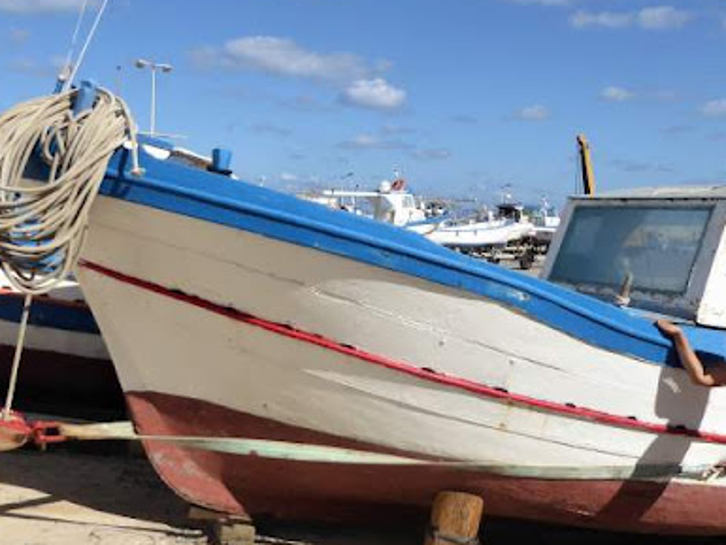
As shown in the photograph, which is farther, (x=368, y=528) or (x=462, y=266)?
(x=368, y=528)

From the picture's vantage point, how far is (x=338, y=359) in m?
4.89

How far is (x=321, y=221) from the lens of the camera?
4.69m

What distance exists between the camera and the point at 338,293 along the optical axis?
187 inches

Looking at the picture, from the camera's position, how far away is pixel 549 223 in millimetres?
56482

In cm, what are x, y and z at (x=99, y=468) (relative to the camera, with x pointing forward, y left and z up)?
(715, 199, -148)

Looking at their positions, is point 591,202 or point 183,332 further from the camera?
point 591,202

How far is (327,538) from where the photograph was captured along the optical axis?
233 inches

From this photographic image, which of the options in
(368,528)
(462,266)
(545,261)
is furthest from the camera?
(545,261)

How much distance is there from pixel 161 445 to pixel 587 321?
253cm

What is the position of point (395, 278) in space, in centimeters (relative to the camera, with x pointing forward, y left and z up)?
(469, -17, -3)

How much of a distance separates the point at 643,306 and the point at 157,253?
3395 mm

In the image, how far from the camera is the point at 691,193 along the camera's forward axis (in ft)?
21.9

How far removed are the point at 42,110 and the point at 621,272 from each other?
414 cm

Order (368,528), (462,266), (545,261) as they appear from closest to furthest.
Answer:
(462,266) → (368,528) → (545,261)

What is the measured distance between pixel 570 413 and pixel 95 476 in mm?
3686

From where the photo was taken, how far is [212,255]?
16.0 feet

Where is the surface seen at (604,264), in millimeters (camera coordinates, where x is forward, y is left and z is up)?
(6858, -1837, 56)

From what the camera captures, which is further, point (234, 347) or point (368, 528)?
point (368, 528)

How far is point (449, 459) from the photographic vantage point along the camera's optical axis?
16.8ft

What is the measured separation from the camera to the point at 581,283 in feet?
22.8

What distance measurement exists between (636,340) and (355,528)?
2.35 m

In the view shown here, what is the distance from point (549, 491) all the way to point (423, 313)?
138 centimetres
